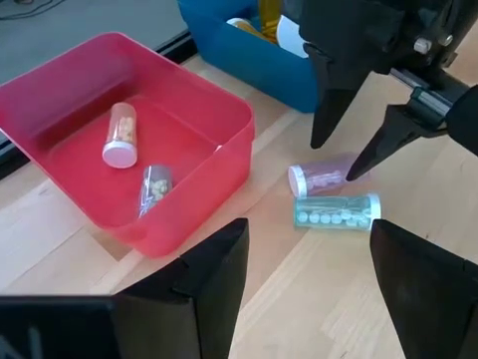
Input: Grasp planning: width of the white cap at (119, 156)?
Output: Approx. 2.7 centimeters
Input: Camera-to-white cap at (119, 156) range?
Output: Approx. 27.5 centimeters
